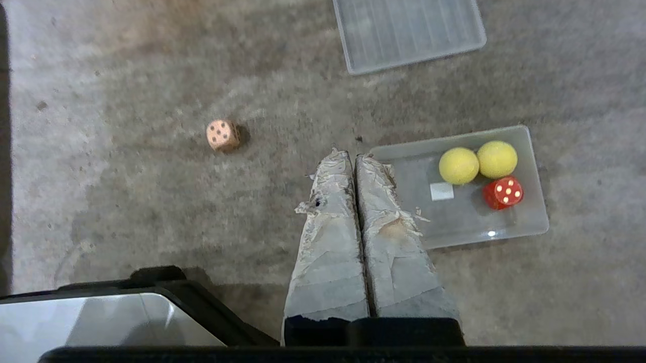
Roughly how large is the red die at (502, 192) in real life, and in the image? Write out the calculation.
Physical size ≈ 4.8 cm
Edge pixels: (498, 180), (508, 206)
Size in the image = √((508 - 498)² + (206 - 180)²) = 28 px
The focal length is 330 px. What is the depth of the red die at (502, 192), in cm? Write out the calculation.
Depth = focal length × physical size / size in the image = 330 × 4.8 / 28 = 56.6 cm
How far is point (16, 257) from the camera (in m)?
0.66
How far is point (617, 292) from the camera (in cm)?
57.5
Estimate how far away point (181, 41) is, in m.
0.68
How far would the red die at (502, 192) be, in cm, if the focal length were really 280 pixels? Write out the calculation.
Depth = focal length × physical size / size in the image = 280 × 4.8 / 28 = 48.0 cm
